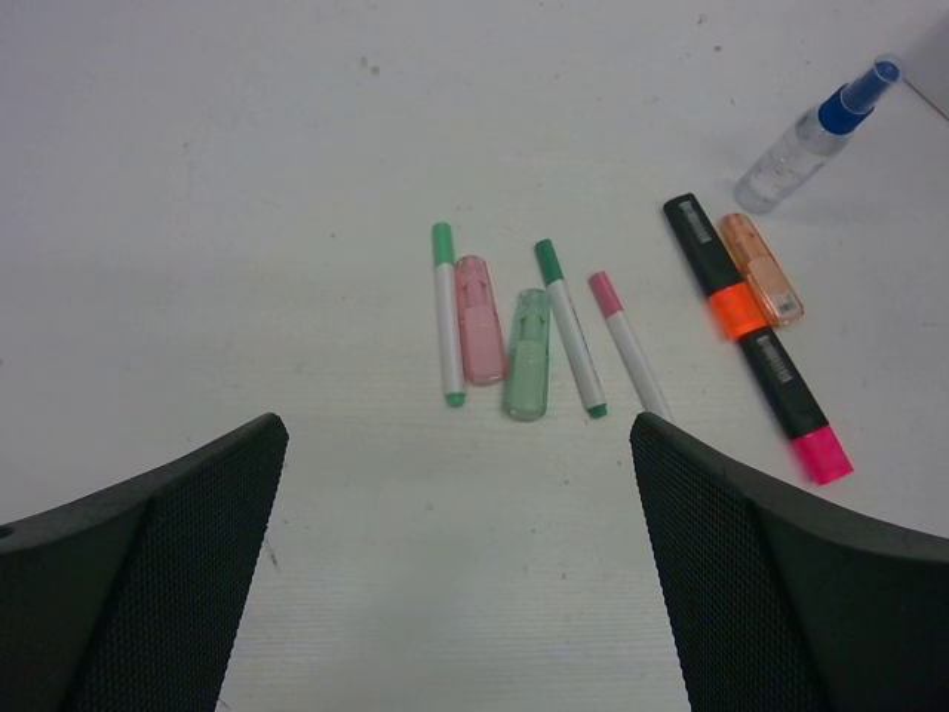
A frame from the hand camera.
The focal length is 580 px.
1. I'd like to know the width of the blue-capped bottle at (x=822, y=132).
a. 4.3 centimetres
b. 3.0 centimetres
b. 3.0 centimetres
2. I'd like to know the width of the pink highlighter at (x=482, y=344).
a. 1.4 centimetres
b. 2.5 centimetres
b. 2.5 centimetres
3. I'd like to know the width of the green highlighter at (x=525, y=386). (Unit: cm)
2.4 centimetres
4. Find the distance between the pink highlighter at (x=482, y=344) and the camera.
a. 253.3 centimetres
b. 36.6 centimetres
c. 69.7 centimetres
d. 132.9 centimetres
b. 36.6 centimetres
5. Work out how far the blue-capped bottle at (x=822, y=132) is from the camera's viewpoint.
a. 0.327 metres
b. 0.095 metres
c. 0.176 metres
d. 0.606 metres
a. 0.327 metres
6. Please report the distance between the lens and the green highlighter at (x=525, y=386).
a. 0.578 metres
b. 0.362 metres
b. 0.362 metres
